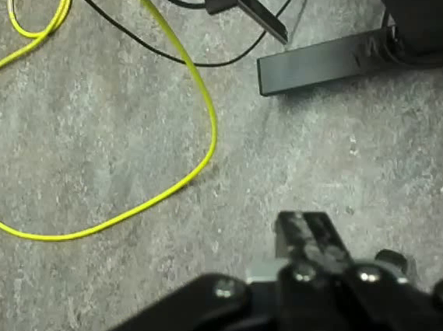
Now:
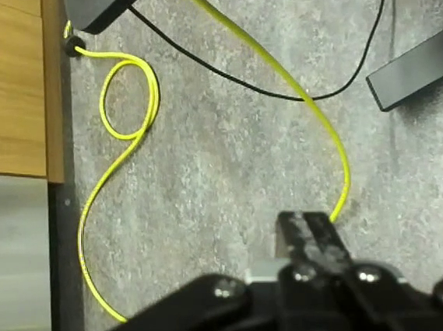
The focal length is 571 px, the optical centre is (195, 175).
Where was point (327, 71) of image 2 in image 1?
[230, 38]
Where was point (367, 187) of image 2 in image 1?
[230, 157]
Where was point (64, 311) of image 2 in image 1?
out of view
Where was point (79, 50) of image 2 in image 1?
out of view
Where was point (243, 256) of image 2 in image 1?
[106, 184]
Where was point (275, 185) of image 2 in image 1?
[153, 128]
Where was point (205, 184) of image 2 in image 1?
[90, 106]
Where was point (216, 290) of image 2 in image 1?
on the gripper
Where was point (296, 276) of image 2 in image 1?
on the gripper
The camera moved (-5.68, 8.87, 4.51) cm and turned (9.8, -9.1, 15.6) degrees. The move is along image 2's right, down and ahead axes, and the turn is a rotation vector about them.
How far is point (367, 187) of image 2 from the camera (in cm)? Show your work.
Match in image 1: (230, 157)
Lens distortion: small
With the camera's turn undone = (230, 157) rotated by (-9.8, 9.1, -15.6) degrees = (330, 233)
Disparity in y = 233 - 187 = 46 px
Pixels from centre = 233 - 175 = 58 px
Depth = (focal length × move down - pixels from centre × move ahead) / disparity = (571 × 8.87 - 58 × 4.51) / 46 = (5064.77 - 261.58) / 46 = 4803.19 / 46 = 104.4 cm
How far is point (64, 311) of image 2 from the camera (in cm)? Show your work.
Match in image 1: out of view, so can't triangulate
Estimated depth ≈ 159.0 cm
